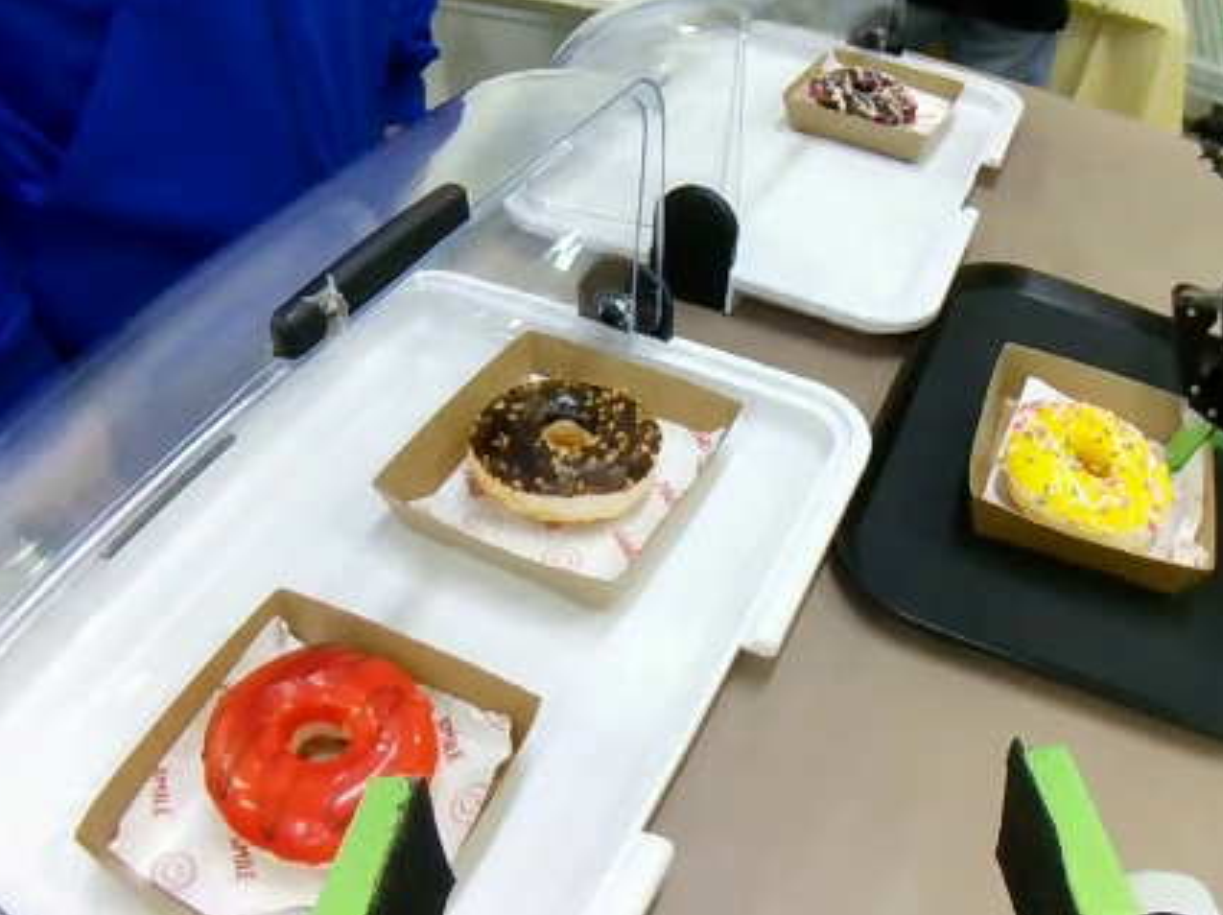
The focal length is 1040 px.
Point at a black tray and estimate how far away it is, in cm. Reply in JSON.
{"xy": [1221, 657], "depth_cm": 46.3}
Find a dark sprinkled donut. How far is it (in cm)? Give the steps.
Position in the image: (556, 438)
Endpoints: (470, 437), (660, 437)
Size in the image = 660 − 470 = 190 px
Actual size ≈ 9.2 cm
Depth = focal length × actual size ÷ size in the image = 1040 × 9.2 ÷ 190 = 50.4 cm
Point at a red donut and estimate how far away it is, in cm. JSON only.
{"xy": [280, 784], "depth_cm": 35.7}
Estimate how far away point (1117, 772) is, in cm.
41.4
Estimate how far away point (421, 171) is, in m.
0.382
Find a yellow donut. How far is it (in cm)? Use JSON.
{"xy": [1086, 476], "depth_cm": 51.5}
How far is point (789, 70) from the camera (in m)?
0.888
